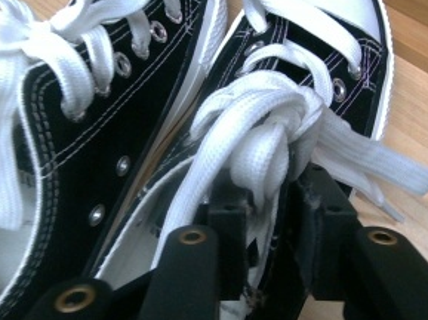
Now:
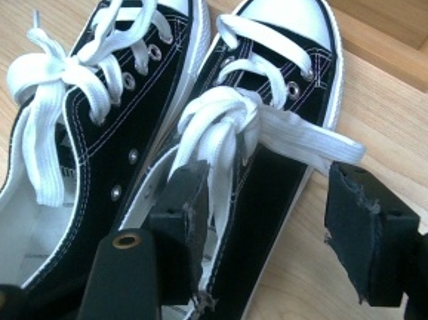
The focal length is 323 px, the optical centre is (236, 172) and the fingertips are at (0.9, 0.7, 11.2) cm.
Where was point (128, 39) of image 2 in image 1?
[123, 7]
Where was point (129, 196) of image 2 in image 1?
[116, 220]
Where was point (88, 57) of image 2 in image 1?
[65, 24]
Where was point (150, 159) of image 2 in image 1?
[145, 174]
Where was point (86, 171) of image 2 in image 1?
[52, 186]
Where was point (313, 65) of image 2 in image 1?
[362, 60]
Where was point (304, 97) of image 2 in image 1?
[350, 99]
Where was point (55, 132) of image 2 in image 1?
[12, 128]
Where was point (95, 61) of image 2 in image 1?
[76, 32]
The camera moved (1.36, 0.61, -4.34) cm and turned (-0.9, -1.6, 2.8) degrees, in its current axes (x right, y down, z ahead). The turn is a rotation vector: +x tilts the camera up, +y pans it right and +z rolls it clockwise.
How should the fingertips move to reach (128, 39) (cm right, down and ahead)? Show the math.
Same point in image 1: (123, 7)
Lens distortion: small
With the camera's turn undone = (123, 7) rotated by (0.9, 1.6, -2.8) degrees = (124, 8)
Shift in y = 8 - 39 = -31 px
Pixels from centre = 8 - 172 = -164 px
Depth = (focal length × move down - pixels from centre × move ahead) / shift = (323 × 0.61 - (-164) × (-4.34)) / (-31) = (197.03 - 711.76) / (-31) = -514.73 / (-31) = 16.6 cm
Right of the camera = (x - centre x) × depth / focal length = (128 - 236) × 16.6 / 323 = -5.6 cm
Down from the camera = (y - centre y) × depth / focal length = (39 - 172) × 16.6 / 323 = -6.8 cm
From the fingertips = (right, down, depth) - fingertips = (-5.6, -6.8, 16.6) - (0.9, 0.7, 11.2) = (-6.5, -7.5, 5.4) cm
Would the fingertips close on that exact spot? no
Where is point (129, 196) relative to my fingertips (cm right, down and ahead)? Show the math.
Same point in image 1: (116, 220)
Lens distortion: small
With the camera's turn undone = (116, 220) rotated by (0.9, 1.6, -2.8) degrees = (129, 220)
Shift in y = 220 - 196 = 24 px
Pixels from centre = 220 - 172 = 48 px
Depth = (focal length × move down - pixels from centre × move ahead) / shift = (323 × 0.61 - 48 × (-4.34)) / 24 = (197.03 - (-208.32)) / 24 = 405.35 / 24 = 16.9 cm
Right of the camera = (x - centre x) × depth / focal length = (129 - 236) × 16.9 / 323 = -5.6 cm
Down from the camera = (y - centre y) × depth / focal length = (196 - 172) × 16.9 / 323 = 1.3 cm
From the fingertips = (right, down, depth) - fingertips = (-5.6, 1.3, 16.9) - (0.9, 0.7, 11.2) = (-6.5, 0.6, 5.7) cm
Would the fingertips close on that exact spot? no
